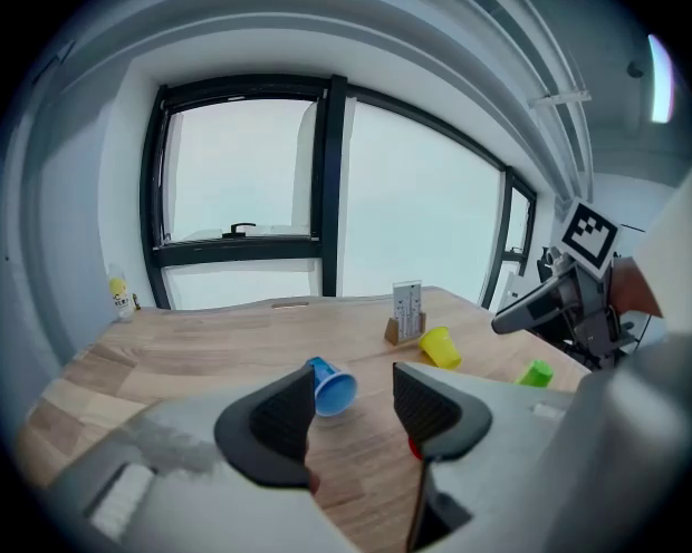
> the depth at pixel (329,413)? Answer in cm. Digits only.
20.0
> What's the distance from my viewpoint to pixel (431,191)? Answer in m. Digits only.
0.968
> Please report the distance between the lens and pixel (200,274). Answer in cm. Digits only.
68.5
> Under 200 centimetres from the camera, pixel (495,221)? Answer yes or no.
yes
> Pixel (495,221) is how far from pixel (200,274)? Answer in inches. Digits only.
89.5
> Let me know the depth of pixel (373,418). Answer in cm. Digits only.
20.0
